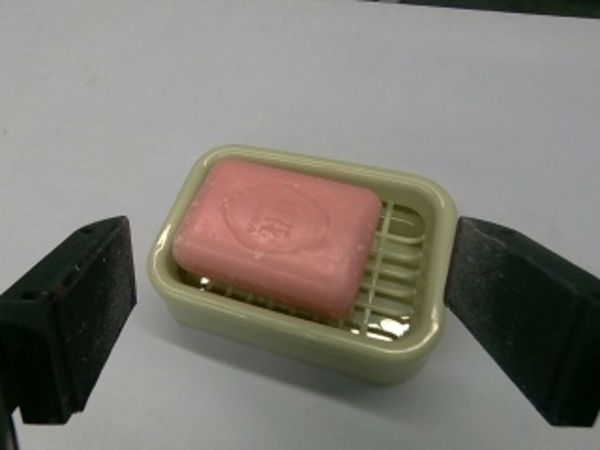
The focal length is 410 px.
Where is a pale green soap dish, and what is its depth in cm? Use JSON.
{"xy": [374, 344], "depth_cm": 14.7}
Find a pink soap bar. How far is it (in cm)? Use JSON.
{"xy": [278, 227], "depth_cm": 16.1}
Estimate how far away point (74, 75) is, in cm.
30.3
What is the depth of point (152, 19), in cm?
32.7
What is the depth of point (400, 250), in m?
0.181
